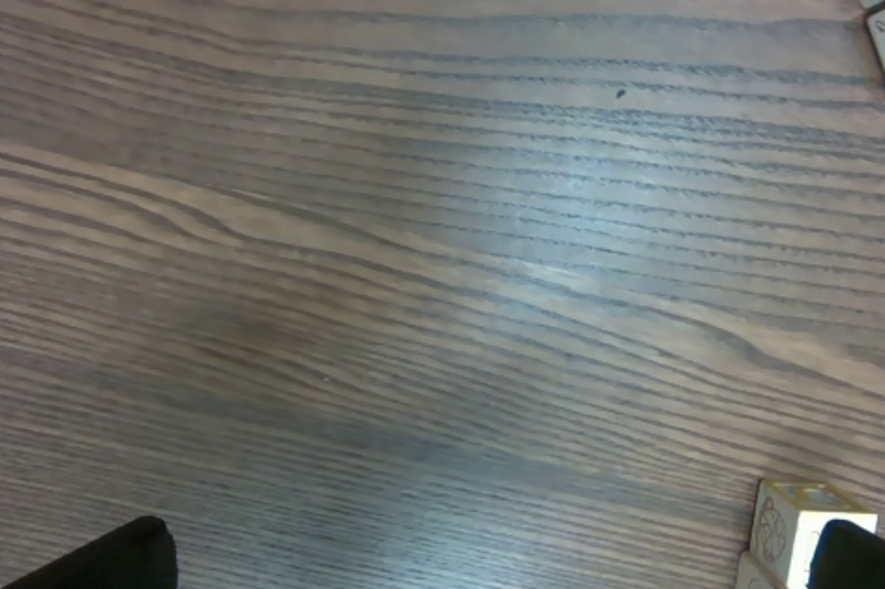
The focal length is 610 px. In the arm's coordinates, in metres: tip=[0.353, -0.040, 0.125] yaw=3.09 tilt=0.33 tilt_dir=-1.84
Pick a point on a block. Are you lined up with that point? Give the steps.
Block: pixel (801, 505)
Spot straight below the gripper: (454, 382)
Gap right in the picture ≈ 0.123 m
Gap up in the picture ≈ -0.042 m
Picture right, in the arm's axes = (cos(yaw), sin(yaw)) = (cos(3.09), sin(3.09)) = (-0.999, 0.052)
Picture up, in the arm's axes = (-sin(yaw), cos(yaw)) = (-0.052, -0.999)
Move = gap right × picture right + gap up × picture up = 0.123 × (-0.999, 0.052) + (-0.042) × (-0.052, -0.999) = (-0.121, 0.048) m
New position = tip + move = (0.353, -0.040) + (-0.121, 0.048) = (0.232, 0.008) m
Distance to move = √((-0.121)² + 0.048²) = 0.130 m
Lined up (within 0.02 m)? 0.130 ≥ 0.02, so no
